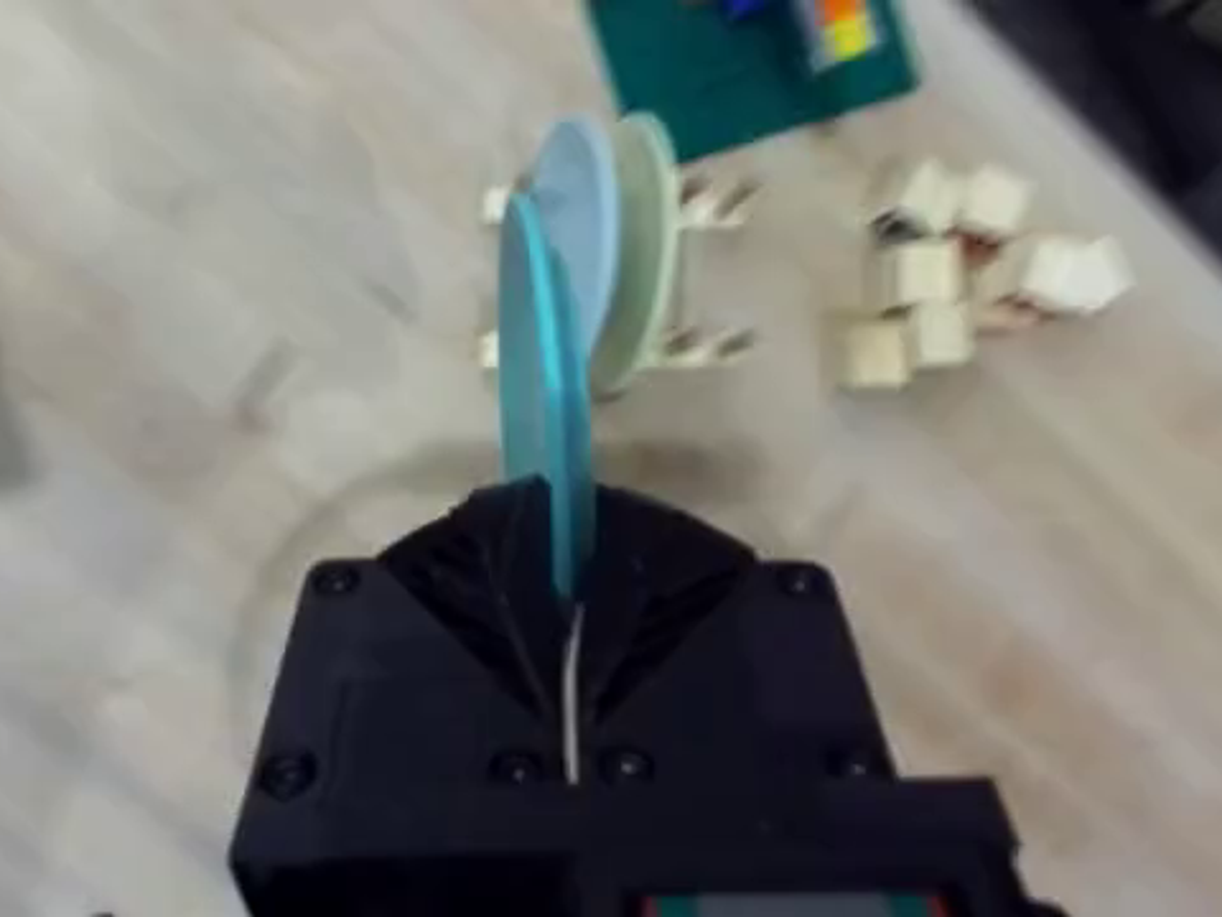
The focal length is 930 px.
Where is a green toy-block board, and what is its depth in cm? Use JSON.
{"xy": [711, 72], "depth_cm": 47.0}
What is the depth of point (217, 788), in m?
0.429
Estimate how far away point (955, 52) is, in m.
0.497
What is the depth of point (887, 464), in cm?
49.0
